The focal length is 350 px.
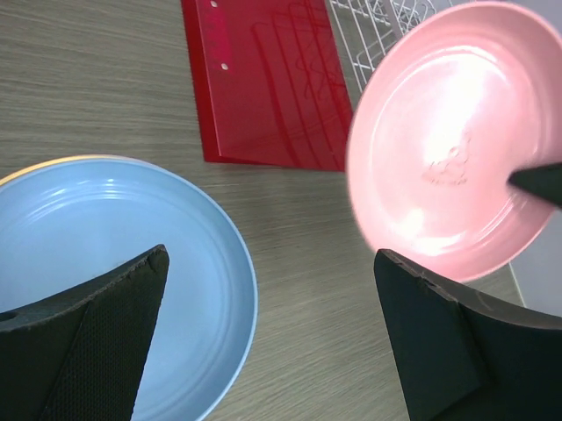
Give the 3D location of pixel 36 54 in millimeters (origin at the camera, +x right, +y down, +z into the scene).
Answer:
(-203, -130, 281)

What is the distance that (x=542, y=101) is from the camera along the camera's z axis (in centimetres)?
26.5

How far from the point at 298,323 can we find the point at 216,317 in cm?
10.3

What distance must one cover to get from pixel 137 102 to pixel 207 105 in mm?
67

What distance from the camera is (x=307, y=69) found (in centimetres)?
46.6

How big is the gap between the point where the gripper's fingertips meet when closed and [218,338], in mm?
149

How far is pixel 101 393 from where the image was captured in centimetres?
9.1

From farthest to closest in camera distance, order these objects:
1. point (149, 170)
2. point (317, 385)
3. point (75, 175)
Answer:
point (317, 385) > point (149, 170) > point (75, 175)

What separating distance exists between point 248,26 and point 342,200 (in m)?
0.245

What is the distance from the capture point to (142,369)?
0.120 m

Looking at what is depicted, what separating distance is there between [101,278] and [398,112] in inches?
8.65

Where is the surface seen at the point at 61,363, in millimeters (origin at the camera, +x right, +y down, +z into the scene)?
(-48, 33, 74)

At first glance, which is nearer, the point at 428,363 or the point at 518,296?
the point at 428,363

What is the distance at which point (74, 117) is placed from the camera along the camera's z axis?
0.932 feet

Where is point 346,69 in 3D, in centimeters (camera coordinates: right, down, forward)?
(9.9, -22.0, 52.9)

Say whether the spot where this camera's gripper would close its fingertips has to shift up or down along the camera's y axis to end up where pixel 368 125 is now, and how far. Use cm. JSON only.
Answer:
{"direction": "up", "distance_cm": 7.8}

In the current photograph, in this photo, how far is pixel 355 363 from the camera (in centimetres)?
37.3

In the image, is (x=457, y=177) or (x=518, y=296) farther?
(x=518, y=296)

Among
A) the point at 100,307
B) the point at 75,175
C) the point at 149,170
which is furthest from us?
the point at 149,170

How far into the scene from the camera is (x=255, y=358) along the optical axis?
31.2 centimetres

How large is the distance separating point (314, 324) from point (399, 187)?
177 millimetres

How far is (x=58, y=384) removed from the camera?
73mm

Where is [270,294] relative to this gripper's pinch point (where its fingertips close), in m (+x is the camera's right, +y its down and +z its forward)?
(-0.008, 0.062, 0.191)

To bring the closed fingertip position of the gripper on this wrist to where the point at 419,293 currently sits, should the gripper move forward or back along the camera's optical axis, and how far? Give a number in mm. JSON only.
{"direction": "back", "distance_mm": 45}

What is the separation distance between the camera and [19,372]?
62 mm

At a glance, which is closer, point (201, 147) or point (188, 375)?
point (188, 375)

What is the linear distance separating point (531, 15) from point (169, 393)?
35.6 cm
